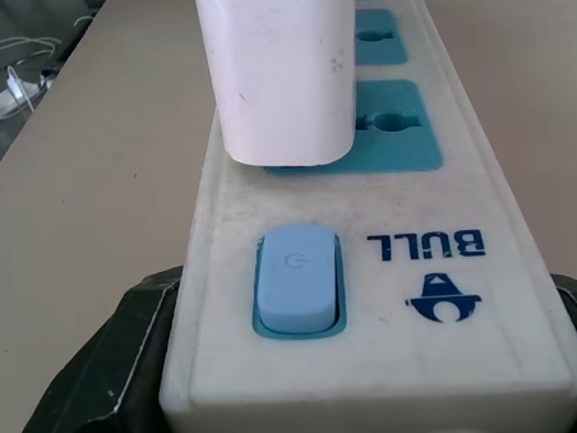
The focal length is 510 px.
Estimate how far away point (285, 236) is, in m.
0.073
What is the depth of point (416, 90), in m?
0.106
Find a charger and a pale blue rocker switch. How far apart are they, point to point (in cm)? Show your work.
Charger: at (271, 41), depth ≈ 6.9 cm
Pale blue rocker switch: at (296, 277), depth ≈ 6.9 cm
Offset in the image plane ≈ 3.3 cm
Depth offset = 6.9 − 6.9 = 0.0 cm
Total distance = √(offset in the image plane² + depth offset²) = √(3.3² + 0.0²) = 3.3 cm
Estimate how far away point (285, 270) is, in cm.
7.0
